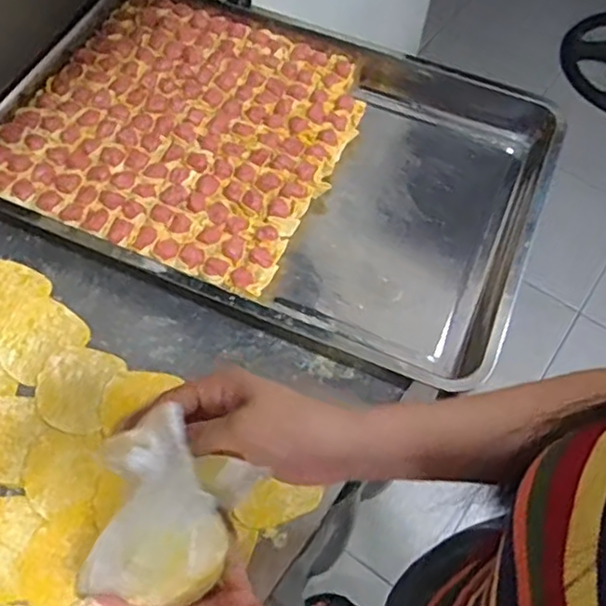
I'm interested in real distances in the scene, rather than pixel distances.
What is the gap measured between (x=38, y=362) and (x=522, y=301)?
1.239 metres

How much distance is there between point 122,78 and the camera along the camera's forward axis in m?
0.754

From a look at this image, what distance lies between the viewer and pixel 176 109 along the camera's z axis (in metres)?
0.738

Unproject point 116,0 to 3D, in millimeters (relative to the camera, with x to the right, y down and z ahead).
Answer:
(-234, -380, 810)

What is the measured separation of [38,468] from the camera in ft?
1.854

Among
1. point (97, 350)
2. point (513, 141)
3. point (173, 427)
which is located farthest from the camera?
point (513, 141)

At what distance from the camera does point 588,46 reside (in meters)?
1.982

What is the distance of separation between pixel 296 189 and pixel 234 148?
0.285 ft

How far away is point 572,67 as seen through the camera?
199.4 centimetres

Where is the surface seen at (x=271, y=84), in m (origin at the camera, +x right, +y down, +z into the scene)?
(-0.037, -0.258, 0.762)

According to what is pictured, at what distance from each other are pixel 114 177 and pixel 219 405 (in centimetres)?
38.4

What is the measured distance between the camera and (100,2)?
2.636 ft

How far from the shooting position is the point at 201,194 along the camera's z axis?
68.0 cm

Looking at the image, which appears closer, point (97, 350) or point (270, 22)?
point (97, 350)

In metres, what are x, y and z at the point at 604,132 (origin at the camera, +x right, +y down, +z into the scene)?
(0.882, -0.499, 1.897)

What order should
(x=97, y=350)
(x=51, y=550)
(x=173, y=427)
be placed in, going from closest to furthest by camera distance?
1. (x=173, y=427)
2. (x=51, y=550)
3. (x=97, y=350)

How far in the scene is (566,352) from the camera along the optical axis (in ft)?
5.143

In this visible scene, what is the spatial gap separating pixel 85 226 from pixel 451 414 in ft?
1.384

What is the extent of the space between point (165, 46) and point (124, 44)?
5.1cm

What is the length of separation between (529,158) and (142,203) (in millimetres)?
438

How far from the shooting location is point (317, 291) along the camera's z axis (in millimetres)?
666

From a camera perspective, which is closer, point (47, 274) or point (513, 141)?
point (47, 274)

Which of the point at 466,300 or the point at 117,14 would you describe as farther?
the point at 117,14
